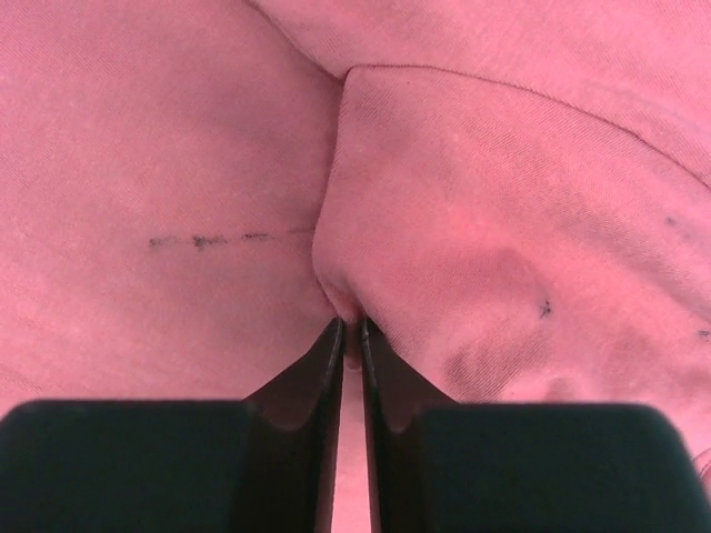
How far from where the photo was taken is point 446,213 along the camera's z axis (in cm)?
14.1

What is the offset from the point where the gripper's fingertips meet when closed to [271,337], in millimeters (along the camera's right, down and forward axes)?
(-28, 3, 1)

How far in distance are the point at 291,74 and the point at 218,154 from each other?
0.031 m

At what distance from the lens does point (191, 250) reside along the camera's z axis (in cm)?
13.7

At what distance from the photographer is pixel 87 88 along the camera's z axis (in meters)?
0.117

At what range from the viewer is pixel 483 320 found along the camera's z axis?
14.4 cm

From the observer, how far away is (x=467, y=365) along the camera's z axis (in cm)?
14.7

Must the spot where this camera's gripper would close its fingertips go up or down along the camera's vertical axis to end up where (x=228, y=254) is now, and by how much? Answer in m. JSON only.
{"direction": "up", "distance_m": 0.024}

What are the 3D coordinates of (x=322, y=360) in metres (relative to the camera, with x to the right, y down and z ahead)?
(-0.008, 0.022, 0.108)

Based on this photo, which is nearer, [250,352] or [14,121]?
[14,121]

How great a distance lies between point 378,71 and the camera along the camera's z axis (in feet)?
0.388

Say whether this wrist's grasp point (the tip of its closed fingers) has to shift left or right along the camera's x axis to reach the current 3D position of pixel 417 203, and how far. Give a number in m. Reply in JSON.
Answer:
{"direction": "right", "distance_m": 0.021}

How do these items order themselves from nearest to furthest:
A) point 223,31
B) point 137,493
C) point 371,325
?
point 137,493, point 223,31, point 371,325

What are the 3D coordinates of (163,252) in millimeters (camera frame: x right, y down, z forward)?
(-60, -6, 136)

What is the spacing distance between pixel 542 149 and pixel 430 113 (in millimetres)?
37

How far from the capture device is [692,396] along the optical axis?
0.567 ft

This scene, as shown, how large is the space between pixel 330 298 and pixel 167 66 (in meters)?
0.082

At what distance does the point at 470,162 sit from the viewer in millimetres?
133

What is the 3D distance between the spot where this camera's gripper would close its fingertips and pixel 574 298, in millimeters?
80

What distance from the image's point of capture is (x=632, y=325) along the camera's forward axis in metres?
0.160

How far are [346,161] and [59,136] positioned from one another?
81mm

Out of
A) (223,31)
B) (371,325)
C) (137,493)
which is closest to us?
(137,493)

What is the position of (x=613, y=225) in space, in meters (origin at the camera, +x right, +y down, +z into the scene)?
(0.085, -0.015, 0.142)

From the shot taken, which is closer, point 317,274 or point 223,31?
point 223,31

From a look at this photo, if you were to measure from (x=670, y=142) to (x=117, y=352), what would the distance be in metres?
0.192

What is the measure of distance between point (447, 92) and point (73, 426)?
12.0 centimetres
